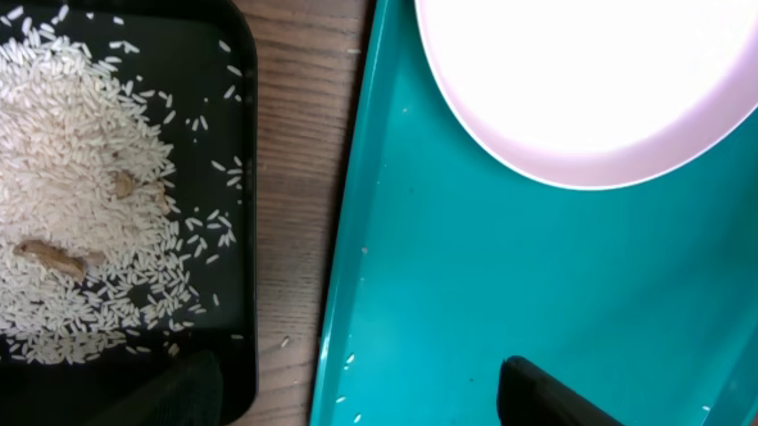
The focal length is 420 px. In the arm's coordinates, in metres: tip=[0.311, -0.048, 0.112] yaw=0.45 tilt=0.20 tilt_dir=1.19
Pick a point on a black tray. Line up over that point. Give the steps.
Black tray: pixel (19, 402)
Spot straight below the gripper: (324, 217)
Offset right in the picture ≈ -0.147 m
Offset up in the picture ≈ -0.080 m
Picture right, in the arm's axes = (cos(yaw), sin(yaw)) = (cos(0.45), sin(0.45)) = (0.900, 0.435)
Picture up, in the arm's axes = (-sin(yaw), cos(yaw)) = (-0.435, 0.900)
Move = offset right × picture right + offset up × picture up = -0.147 × (0.900, 0.435) + (-0.080) × (-0.435, 0.900) = (-0.098, -0.136) m
Goal = tip + move = (0.311, -0.048) + (-0.098, -0.136) = (0.213, -0.184) m
Distance to move = √((-0.098)² + (-0.136)²) = 0.168 m
Lined up already (within 0.02 m)? 0.168 ≥ 0.02, so no
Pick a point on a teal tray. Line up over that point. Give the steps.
Teal tray: pixel (495, 267)
Spot straight below the gripper: (324, 217)
Offset right in the picture ≈ 0.093 m
Offset up in the picture ≈ -0.031 m
Picture right, in the arm's axes = (cos(yaw), sin(yaw)) = (cos(0.45), sin(0.45)) = (0.900, 0.435)
Picture up, in the arm's axes = (-sin(yaw), cos(yaw)) = (-0.435, 0.900)
Move = offset right × picture right + offset up × picture up = 0.093 × (0.900, 0.435) + (-0.031) × (-0.435, 0.900) = (0.097, 0.013) m
Goal = tip + move = (0.311, -0.048) + (0.097, 0.013) = (0.408, -0.035) m
Distance to move = √(0.097² + 0.013²) = 0.098 m
Lined up already (within 0.02 m)? 0.098 ≥ 0.02, so no
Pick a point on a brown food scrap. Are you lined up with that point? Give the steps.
Brown food scrap: pixel (31, 249)
Spot straight below the gripper: (324, 217)
Offset right in the picture ≈ -0.133 m
Offset up in the picture ≈ -0.008 m
Picture right, in the arm's axes = (cos(yaw), sin(yaw)) = (cos(0.45), sin(0.45)) = (0.900, 0.435)
Picture up, in the arm's axes = (-sin(yaw), cos(yaw)) = (-0.435, 0.900)
Move = offset right × picture right + offset up × picture up = -0.133 × (0.900, 0.435) + (-0.008) × (-0.435, 0.900) = (-0.116, -0.065) m
Goal = tip + move = (0.311, -0.048) + (-0.116, -0.065) = (0.195, -0.113) m
Distance to move = √((-0.116)² + (-0.065)²) = 0.133 m
Lined up (within 0.02 m)? 0.133 ≥ 0.02, so no
